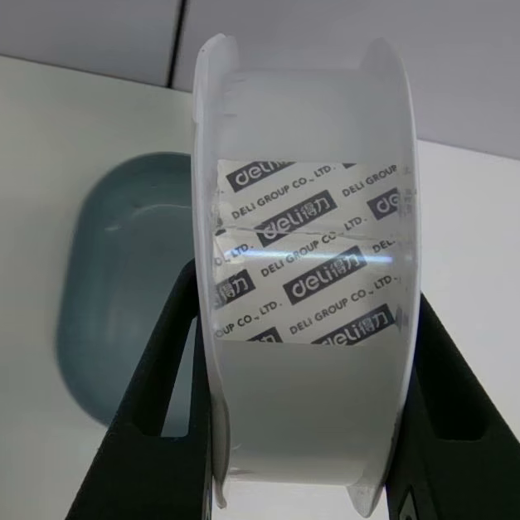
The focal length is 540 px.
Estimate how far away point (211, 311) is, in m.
0.081
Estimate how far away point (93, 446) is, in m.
0.260
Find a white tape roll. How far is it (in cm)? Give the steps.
Location: (305, 164)
Opposite edges: (197, 275), (417, 275)
Size in pixels = 417 - 197 = 220 px
True size: about 3.2 cm
Depth = focal length * true size / size in pixels = 540 * 3.2 / 220 = 7.9 cm
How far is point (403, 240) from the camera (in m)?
0.080
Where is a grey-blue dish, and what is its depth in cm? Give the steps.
Location: (132, 247)
Opposite edges: (64, 378), (176, 154)
Size in pixels = sqrt((176 - 64)^2 + (378 - 154)^2) = 250 px
True size: about 12.5 cm
Depth = focal length * true size / size in pixels = 540 * 12.5 / 250 = 27.0 cm
